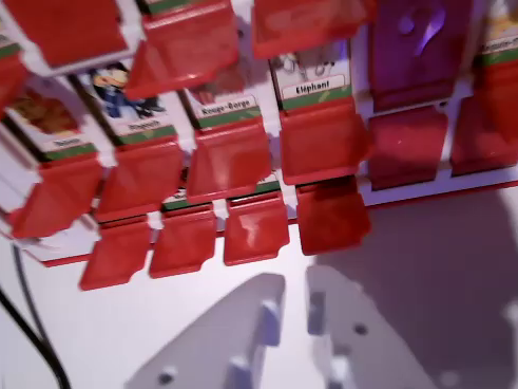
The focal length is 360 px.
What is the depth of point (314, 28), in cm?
7.7
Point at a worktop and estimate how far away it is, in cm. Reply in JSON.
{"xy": [433, 350], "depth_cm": 17.6}
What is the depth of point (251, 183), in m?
0.112
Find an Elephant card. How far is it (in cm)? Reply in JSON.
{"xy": [312, 85], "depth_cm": 12.3}
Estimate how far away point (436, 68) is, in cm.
11.3
